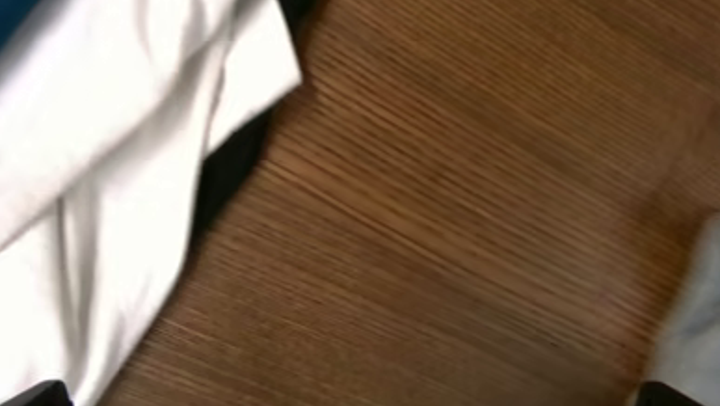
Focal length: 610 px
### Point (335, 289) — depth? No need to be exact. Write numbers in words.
twenty centimetres

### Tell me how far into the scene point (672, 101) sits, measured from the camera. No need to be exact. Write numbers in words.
twenty-one centimetres

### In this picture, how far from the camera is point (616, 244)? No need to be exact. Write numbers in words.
twenty-one centimetres

